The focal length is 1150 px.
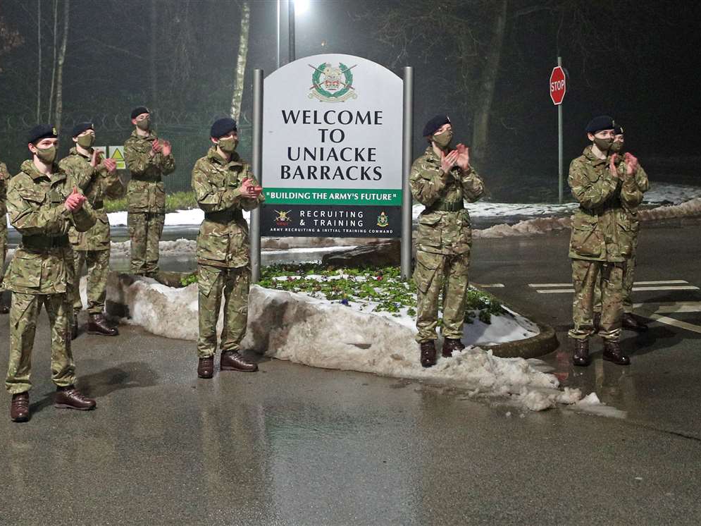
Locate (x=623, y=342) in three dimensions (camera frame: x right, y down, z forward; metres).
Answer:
(2.47, 0.72, 10.60)

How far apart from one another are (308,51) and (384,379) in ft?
112

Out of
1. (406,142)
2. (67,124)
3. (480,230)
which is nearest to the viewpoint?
(406,142)

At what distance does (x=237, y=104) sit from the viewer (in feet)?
106

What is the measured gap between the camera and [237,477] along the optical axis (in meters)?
6.32

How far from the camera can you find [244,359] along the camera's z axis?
9368 millimetres

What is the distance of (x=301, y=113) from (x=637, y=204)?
405cm

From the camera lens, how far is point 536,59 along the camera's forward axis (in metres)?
41.6

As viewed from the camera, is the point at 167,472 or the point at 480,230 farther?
the point at 480,230

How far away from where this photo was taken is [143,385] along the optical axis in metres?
8.78

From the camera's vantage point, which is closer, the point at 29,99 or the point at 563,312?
the point at 563,312

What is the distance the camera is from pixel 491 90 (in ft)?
107

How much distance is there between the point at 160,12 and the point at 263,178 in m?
29.4

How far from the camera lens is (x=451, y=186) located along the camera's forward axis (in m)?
9.38

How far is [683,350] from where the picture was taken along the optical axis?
10.2 metres

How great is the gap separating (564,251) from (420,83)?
2641 centimetres

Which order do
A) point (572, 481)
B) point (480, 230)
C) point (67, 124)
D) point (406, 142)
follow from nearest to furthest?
point (572, 481) < point (406, 142) < point (480, 230) < point (67, 124)

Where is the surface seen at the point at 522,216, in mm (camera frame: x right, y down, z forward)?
(3674, -1006, 24969)

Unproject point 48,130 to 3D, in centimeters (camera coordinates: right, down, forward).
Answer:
(-214, -94, 802)

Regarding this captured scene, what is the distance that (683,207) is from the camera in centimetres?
2377

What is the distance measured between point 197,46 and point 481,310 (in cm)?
3121

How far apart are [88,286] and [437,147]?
154 inches

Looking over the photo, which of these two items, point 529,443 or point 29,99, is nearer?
point 529,443
